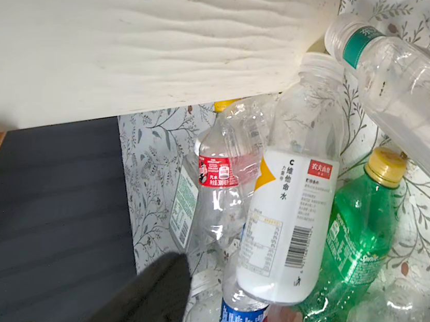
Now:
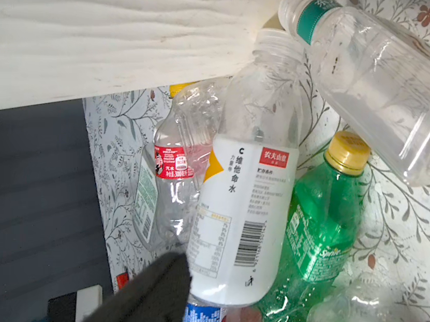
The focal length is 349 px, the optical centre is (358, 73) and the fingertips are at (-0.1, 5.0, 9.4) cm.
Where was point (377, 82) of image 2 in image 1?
[414, 103]
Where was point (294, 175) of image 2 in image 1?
[335, 186]
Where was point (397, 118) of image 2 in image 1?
out of view
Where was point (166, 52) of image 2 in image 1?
[228, 72]
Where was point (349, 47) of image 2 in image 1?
[388, 71]
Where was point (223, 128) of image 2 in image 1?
[270, 141]
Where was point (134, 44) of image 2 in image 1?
[204, 66]
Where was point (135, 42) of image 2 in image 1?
[205, 63]
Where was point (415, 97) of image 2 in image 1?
out of view
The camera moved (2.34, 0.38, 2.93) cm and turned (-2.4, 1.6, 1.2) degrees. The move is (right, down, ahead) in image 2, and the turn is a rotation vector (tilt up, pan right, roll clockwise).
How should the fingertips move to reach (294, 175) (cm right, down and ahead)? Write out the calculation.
In image 1: (335, 186)
Lens distortion: small
Corrected for the turn = (335, 186) rotated by (2.4, -1.6, -1.2) degrees = (328, 171)
Disparity in x = 328 - 294 = 34 px
Pixels from centre = 328 - 358 = -30 px
Depth = (focal length * move right - pixels from centre * move ahead) / disparity = (349 * 2.34 - (-30) * 2.93) / 34 = (816.66 - (-87.9)) / 34 = 904.56 / 34 = 26.6 cm
Right of the camera: about -4.9 cm
Down from the camera: about 7.3 cm
From the fingertips = (right, down, depth) - fingertips = (-4.9, 7.3, 26.6) - (-0.1, 5.0, 9.4) = (-4.8, 2.3, 17.2) cm
Between the fingers? no
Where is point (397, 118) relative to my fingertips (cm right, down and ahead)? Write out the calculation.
In image 1: out of view, so can't triangulate
Depth by eye: about 17.5 cm
Right of the camera: about 2.0 cm
Down from the camera: about 2.1 cm
From the fingertips = (right, down, depth) - fingertips = (2.0, 2.1, 17.5) - (-0.1, 5.0, 9.4) = (2.1, -2.9, 8.1) cm
Between the fingers? no
